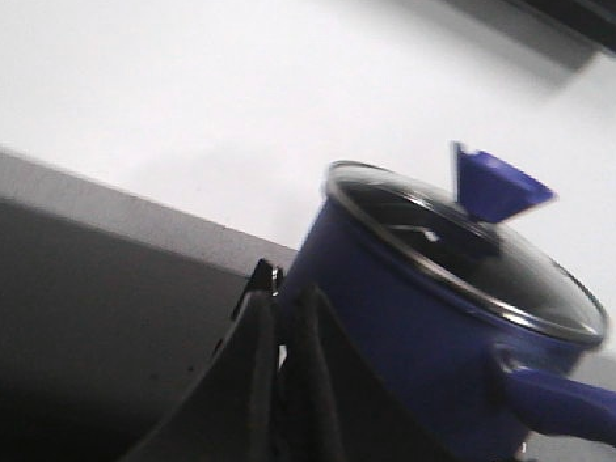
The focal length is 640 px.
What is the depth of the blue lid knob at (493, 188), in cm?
35.6
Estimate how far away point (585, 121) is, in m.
0.666
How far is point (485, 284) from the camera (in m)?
0.301
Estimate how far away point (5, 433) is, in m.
0.300
